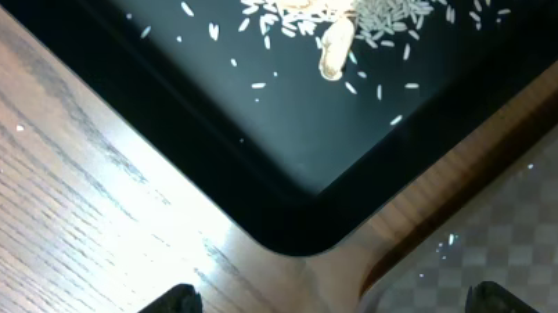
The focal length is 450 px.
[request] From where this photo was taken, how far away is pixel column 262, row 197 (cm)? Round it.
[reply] 22
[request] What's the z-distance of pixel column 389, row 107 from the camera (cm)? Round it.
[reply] 21
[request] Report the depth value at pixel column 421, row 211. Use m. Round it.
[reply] 0.23
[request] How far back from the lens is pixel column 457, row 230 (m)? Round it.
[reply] 0.23
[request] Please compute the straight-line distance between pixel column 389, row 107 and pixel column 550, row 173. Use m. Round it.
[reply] 0.09
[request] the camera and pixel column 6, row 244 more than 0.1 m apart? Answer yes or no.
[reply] Yes
